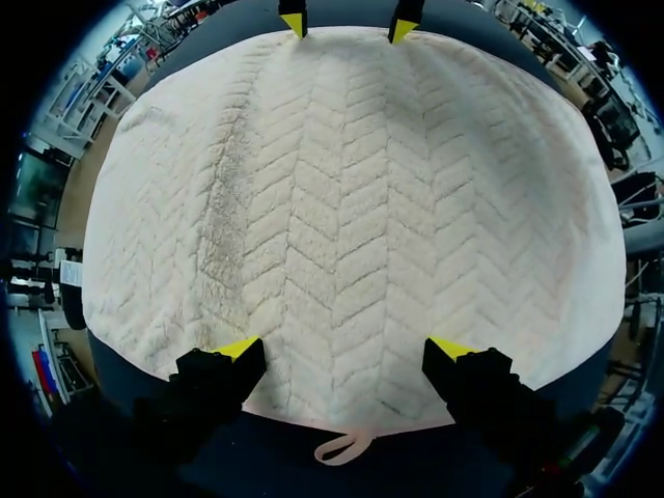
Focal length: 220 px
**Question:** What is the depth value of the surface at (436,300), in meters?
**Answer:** 0.101 m

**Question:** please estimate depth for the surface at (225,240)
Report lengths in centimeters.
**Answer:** 10.8 cm

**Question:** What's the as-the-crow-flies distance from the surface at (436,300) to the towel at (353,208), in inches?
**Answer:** 2.5 in

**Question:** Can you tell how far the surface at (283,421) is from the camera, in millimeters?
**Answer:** 101 mm

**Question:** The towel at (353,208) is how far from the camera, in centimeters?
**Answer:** 10.8 cm

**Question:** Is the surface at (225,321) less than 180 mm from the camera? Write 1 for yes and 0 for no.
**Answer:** 1

